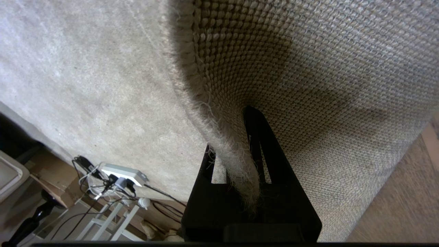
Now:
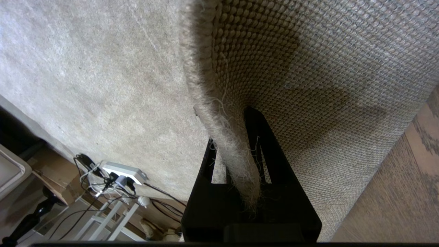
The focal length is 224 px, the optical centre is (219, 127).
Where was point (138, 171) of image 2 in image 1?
[137, 172]
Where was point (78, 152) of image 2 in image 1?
[76, 155]
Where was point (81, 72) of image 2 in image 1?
[76, 72]
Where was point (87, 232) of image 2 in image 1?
[88, 235]
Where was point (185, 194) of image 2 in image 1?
[186, 195]
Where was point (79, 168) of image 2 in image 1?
[77, 170]
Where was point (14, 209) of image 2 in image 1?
[13, 213]
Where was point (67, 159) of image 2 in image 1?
[65, 161]
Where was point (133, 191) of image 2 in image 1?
[133, 193]
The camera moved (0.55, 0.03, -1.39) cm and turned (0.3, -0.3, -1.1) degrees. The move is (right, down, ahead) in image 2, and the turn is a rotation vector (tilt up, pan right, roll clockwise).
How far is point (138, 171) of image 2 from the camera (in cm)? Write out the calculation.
Same point in image 1: (137, 172)
Lens distortion: small
Corrected for the turn = (137, 172) rotated by (-0.3, 0.3, 1.1) degrees = (137, 172)
Disparity in x = 137 - 138 = -1 px, too small to triangulate
Depth ≈ 75.7 cm
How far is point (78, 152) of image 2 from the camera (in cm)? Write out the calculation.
Same point in image 1: (76, 155)
Lens distortion: small
Corrected for the turn = (76, 155) rotated by (-0.3, 0.3, 1.1) degrees = (77, 153)
Disparity in x = 77 - 78 = -1 px, too small to triangulate
Depth ≈ 96.2 cm
